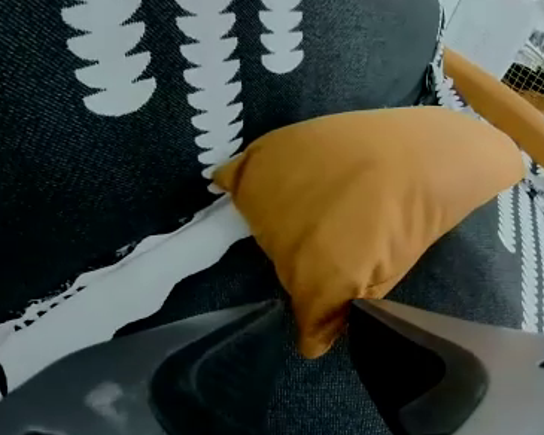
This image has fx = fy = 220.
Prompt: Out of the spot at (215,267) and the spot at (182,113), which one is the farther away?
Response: Given the spot at (215,267) and the spot at (182,113), the farther one from the lens is the spot at (215,267).

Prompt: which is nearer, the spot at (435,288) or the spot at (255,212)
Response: When the spot at (435,288) and the spot at (255,212) are compared by distance to the camera, the closer is the spot at (255,212).

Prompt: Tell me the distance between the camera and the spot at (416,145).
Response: The range from the camera to the spot at (416,145) is 11.8 centimetres.

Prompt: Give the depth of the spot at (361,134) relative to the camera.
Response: Looking through the camera, the spot at (361,134) is about 13.2 centimetres away.

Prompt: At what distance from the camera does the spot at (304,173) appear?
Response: The camera sees the spot at (304,173) at a depth of 13.2 centimetres.

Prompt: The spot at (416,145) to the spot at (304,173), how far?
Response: The direct distance between the spot at (416,145) and the spot at (304,173) works out to 7.4 centimetres.

